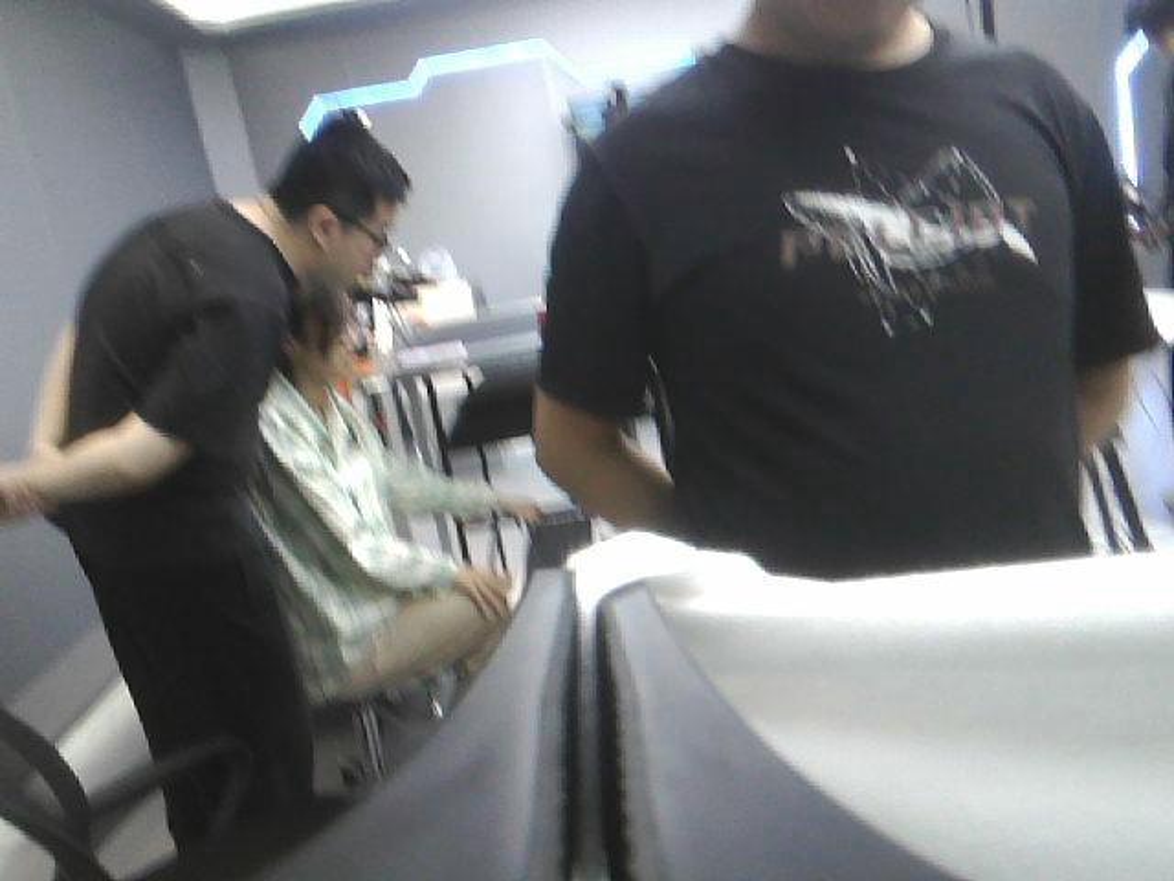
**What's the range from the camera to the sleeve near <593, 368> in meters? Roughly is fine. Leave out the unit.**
0.69

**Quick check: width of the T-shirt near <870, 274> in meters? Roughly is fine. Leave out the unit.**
0.46

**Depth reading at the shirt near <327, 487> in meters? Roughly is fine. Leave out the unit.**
1.39

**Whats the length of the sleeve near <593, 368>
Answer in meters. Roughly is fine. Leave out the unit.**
0.17

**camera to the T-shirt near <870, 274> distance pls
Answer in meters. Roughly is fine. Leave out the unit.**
0.61

